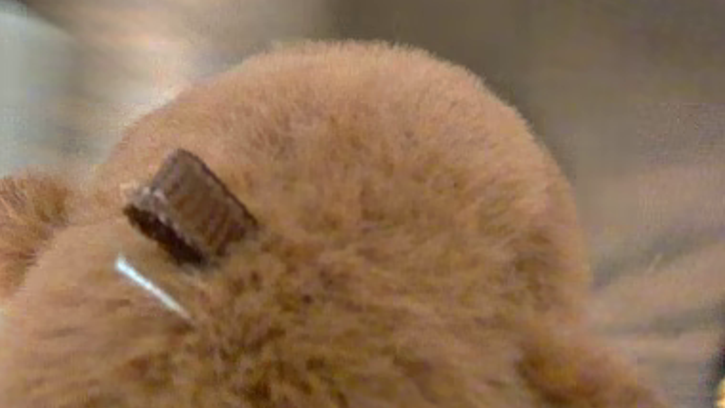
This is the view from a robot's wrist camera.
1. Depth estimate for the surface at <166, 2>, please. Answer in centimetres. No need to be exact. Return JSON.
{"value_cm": 18}
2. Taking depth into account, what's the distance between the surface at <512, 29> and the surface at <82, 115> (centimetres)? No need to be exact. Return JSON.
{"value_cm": 13}
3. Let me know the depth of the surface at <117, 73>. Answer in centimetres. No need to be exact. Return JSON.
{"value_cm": 18}
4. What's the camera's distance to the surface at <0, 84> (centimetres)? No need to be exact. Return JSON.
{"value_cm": 18}
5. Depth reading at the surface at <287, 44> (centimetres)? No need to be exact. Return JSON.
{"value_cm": 19}
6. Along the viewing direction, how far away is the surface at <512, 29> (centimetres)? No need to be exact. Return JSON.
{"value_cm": 19}
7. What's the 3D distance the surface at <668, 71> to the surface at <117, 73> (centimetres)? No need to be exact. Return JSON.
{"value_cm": 17}
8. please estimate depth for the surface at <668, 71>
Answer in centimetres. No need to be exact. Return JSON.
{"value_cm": 20}
